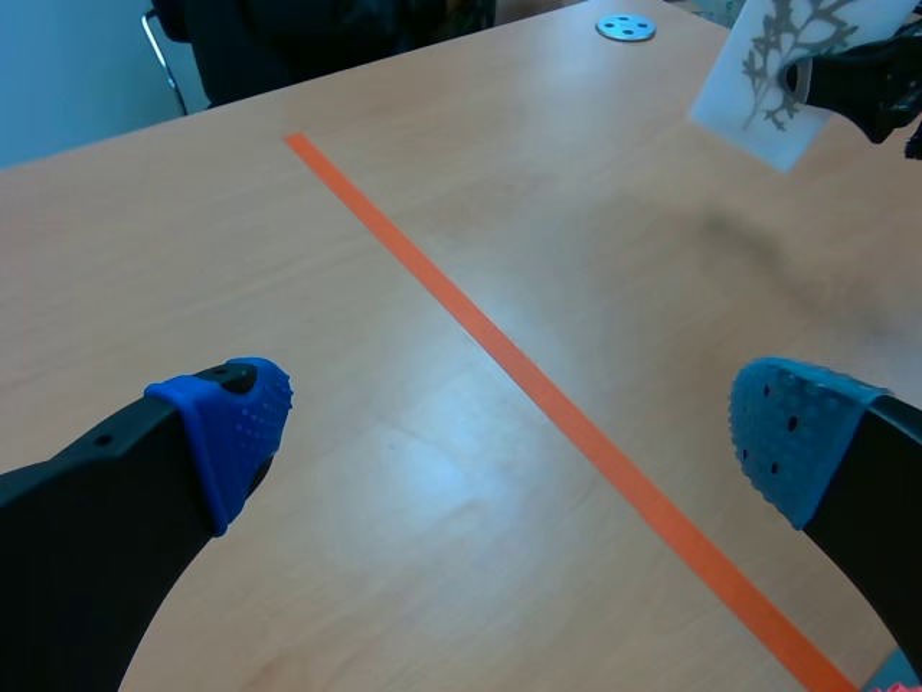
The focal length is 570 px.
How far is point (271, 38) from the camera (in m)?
0.79
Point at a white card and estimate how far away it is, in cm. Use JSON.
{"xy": [744, 107], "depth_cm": 41.5}
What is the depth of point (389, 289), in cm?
42.0
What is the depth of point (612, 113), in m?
0.60
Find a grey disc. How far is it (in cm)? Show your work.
Position in the image: (620, 28)
Edge pixels: (597, 27), (654, 27)
Apparent size = 654 - 597 = 57 px
Real size ~ 7.7 cm
Depth = focal length * real size / apparent size = 570 * 7.7 / 57 = 77.0 cm
